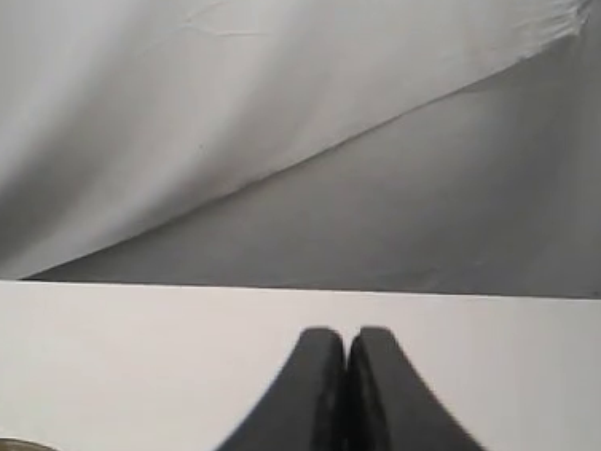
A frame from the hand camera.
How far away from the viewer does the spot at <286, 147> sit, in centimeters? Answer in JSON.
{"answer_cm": 103.9}

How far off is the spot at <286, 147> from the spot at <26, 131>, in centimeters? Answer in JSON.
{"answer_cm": 36.8}

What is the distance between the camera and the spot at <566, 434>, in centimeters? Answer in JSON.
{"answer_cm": 56.3}

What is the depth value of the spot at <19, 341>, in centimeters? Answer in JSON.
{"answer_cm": 75.7}

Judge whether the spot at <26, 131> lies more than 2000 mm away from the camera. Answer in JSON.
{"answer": false}

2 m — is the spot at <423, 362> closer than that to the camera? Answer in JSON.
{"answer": true}

